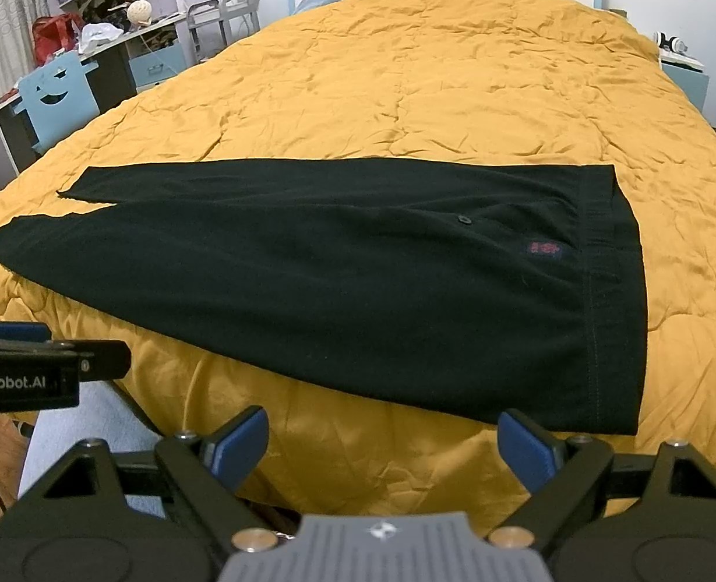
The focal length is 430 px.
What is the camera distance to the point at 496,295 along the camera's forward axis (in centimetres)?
31.6

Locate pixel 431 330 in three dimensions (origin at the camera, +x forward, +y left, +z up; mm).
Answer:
(307, -52, -27)

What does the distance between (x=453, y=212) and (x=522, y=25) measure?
1.142 meters

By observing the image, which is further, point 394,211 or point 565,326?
point 394,211

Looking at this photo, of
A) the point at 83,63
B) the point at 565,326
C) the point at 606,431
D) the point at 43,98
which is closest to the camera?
the point at 606,431

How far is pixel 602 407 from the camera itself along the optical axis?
0.834 feet

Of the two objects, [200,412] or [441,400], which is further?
[200,412]

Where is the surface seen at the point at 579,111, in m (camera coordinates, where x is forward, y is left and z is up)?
(0.643, -0.375, 0.315)

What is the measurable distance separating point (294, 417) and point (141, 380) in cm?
16.1

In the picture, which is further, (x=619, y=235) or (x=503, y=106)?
(x=503, y=106)

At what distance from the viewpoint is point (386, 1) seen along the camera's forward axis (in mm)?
1327

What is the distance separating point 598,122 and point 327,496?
0.668m

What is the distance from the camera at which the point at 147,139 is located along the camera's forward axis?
0.774m

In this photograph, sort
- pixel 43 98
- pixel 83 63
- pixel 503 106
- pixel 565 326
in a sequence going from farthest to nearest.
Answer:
pixel 83 63, pixel 43 98, pixel 503 106, pixel 565 326

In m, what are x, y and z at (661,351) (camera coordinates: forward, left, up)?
(0.267, -0.224, -0.043)

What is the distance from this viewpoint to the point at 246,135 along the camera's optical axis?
710mm

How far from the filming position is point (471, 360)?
290 millimetres

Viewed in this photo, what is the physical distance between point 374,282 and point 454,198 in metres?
0.157

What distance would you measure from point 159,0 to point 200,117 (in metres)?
1.765

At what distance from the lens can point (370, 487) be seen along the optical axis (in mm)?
314

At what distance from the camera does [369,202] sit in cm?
45.1

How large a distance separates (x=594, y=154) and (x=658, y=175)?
0.311 ft

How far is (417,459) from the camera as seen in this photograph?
11.79 inches
